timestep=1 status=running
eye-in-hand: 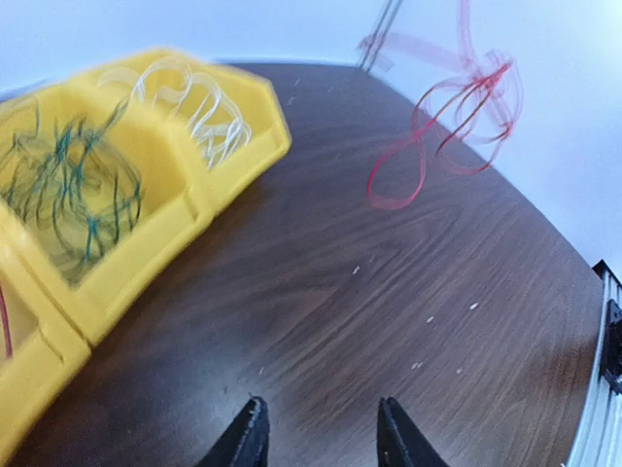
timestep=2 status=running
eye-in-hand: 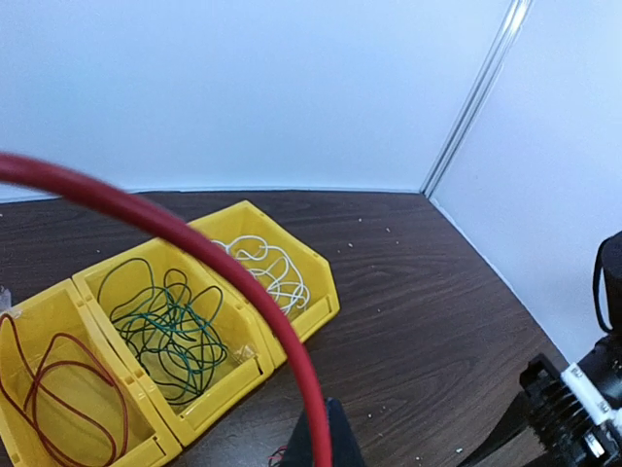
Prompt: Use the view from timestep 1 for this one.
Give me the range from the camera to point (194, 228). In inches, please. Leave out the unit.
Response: 7.9

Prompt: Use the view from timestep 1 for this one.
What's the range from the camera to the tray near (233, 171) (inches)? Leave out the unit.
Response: 9.3

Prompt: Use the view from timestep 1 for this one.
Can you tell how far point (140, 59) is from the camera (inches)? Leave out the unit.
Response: 9.7

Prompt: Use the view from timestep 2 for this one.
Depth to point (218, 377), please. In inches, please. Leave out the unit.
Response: 12.0

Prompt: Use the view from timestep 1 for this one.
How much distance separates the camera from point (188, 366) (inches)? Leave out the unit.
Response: 6.9

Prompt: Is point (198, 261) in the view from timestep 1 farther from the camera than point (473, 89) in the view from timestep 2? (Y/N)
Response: N

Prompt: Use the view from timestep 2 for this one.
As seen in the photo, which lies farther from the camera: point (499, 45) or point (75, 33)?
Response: point (499, 45)

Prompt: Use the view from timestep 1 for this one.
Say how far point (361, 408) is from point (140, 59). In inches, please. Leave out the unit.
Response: 13.6

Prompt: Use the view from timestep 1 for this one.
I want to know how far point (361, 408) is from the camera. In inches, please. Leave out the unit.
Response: 7.5

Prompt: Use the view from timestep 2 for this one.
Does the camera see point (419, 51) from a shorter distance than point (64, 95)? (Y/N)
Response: N

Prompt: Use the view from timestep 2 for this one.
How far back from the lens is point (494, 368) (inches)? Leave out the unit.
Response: 16.8

